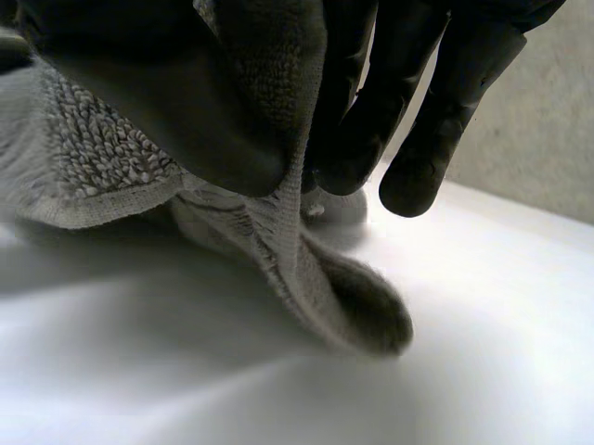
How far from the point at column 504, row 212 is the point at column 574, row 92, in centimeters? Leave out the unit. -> 19.1
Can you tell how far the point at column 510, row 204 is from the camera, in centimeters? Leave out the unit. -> 57.5
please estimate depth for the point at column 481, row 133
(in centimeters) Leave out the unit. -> 61.6
